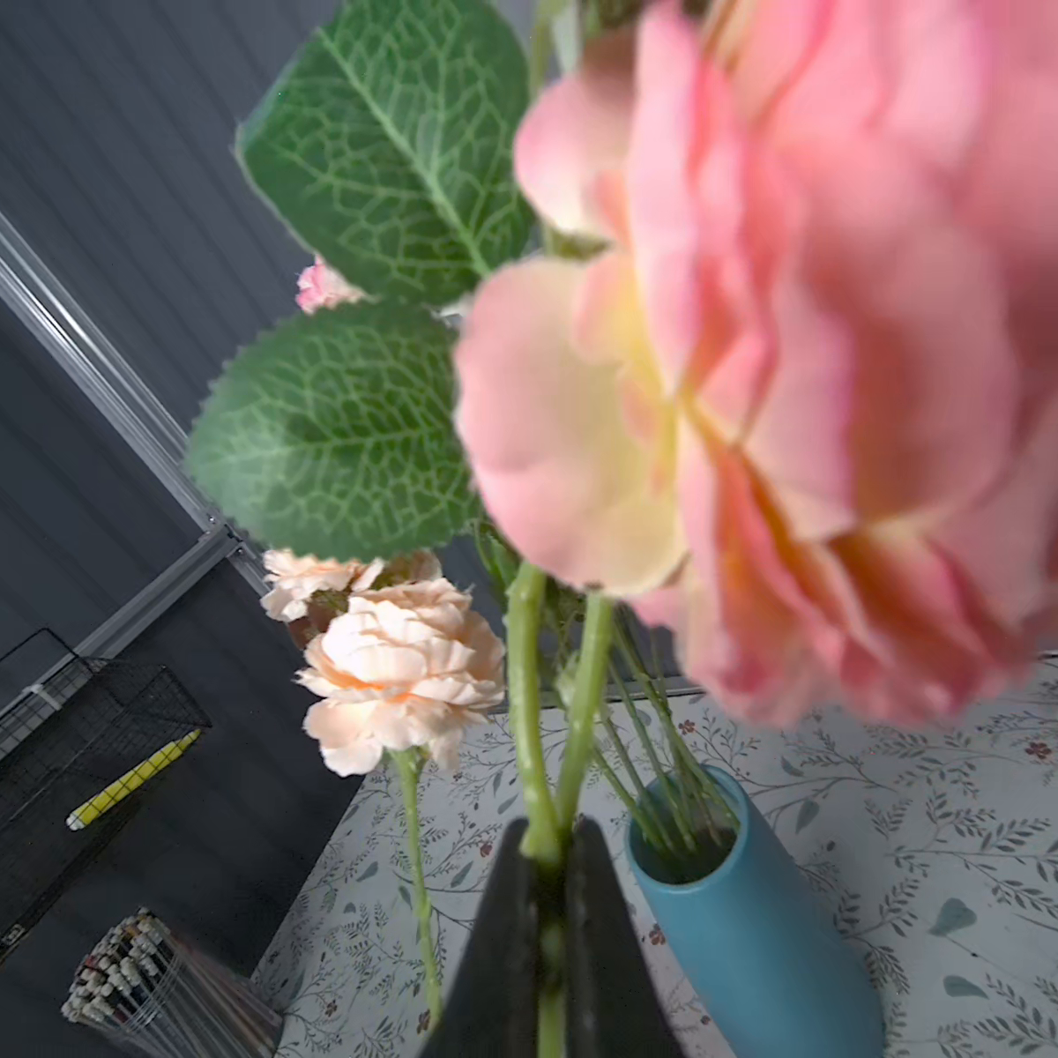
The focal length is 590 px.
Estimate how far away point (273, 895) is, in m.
0.788
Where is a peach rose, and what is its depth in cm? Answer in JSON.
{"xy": [406, 659], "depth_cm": 21.5}
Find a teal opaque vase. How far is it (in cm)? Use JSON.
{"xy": [777, 975], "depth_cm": 31.3}
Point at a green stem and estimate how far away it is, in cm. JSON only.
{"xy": [542, 846], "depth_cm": 8.3}
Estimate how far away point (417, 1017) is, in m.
0.550
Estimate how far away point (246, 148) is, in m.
0.080
